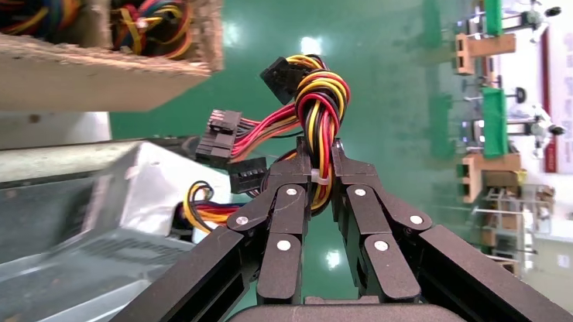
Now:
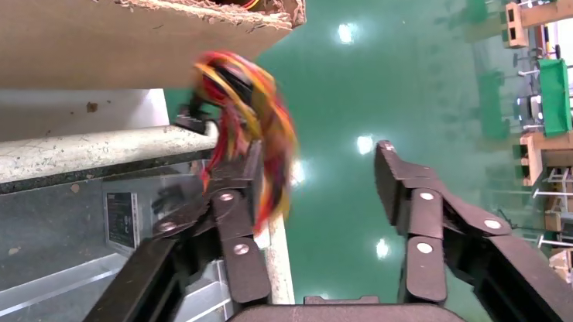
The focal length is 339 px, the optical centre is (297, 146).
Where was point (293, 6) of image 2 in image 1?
[212, 56]
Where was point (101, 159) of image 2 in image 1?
[39, 171]
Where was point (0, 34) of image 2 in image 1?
out of view
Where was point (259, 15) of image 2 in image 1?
[180, 65]
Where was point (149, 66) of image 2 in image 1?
[86, 97]
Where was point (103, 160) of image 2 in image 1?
[40, 172]
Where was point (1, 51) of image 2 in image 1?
out of view
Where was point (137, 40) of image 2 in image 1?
[74, 82]
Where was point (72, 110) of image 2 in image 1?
[14, 120]
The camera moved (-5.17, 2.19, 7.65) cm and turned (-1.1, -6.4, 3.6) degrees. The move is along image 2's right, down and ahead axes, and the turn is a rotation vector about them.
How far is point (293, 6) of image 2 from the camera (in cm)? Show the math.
Match in image 1: (212, 56)
Lens distortion: small
Without the rotation = (212, 56) rotated by (1.1, 6.4, -3.6) degrees = (245, 55)
Disparity in y = 55 − 6 = 49 px
Pixels from centre = 55 − 146 = -91 px
Depth = (focal length × move down − pixels from centre × move ahead) ÷ disparity = (339 × 2.19 − (-91) × 7.65) ÷ 49 = (742.41 − (-696.15)) ÷ 49 = 1438.56 ÷ 49 = 29.4 cm
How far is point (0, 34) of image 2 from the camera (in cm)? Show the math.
Match in image 1: out of view, so can't triangulate
Depth ≈ 18.4 cm
